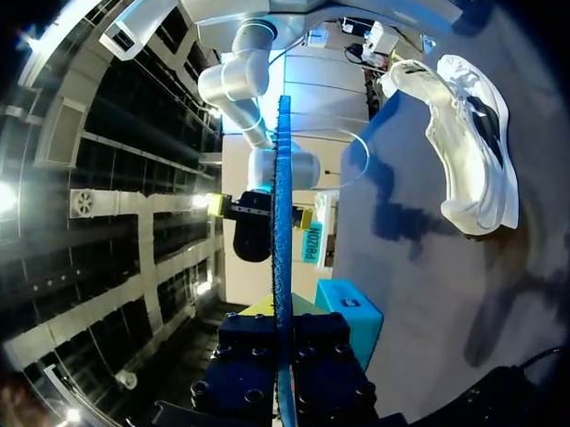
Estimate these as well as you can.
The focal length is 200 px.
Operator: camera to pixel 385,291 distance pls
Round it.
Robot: 0.46m.
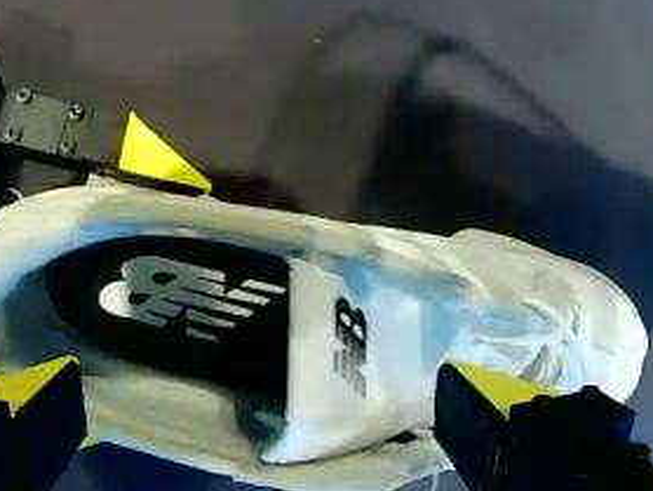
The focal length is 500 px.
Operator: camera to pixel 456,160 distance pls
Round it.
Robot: 0.24m.
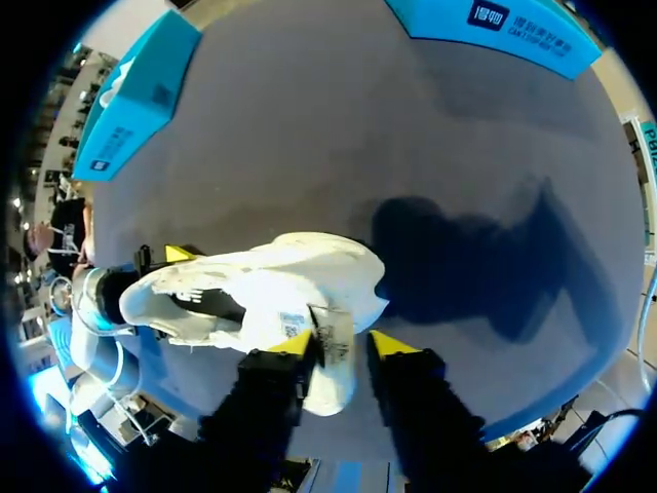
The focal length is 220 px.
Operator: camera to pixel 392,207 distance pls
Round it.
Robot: 0.20m.
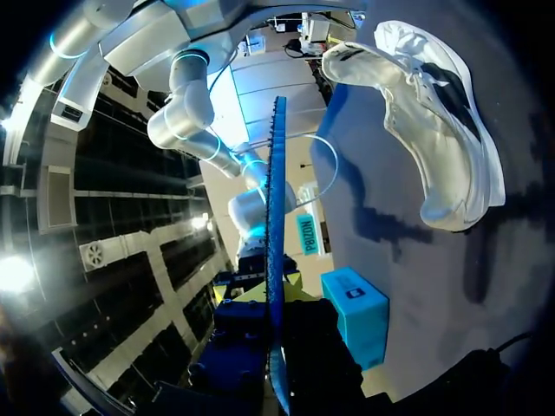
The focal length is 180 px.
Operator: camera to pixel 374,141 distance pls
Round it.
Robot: 0.36m.
